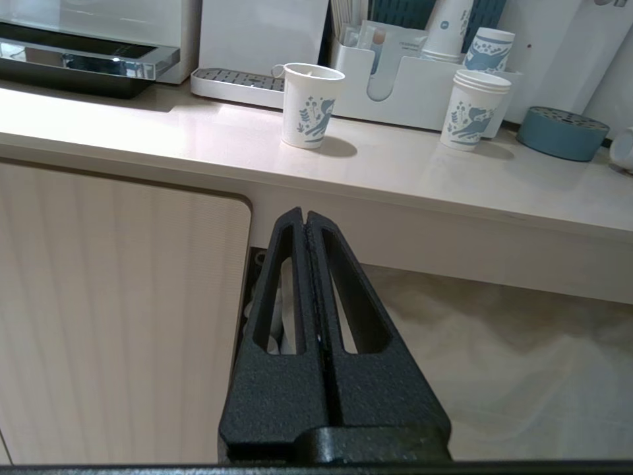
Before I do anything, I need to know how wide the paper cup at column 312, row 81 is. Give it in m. about 0.06 m
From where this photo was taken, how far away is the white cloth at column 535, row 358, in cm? about 74 cm
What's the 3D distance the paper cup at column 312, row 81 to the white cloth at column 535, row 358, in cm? about 62 cm
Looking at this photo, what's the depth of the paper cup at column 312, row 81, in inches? about 19 in
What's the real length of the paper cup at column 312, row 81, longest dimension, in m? about 0.10 m
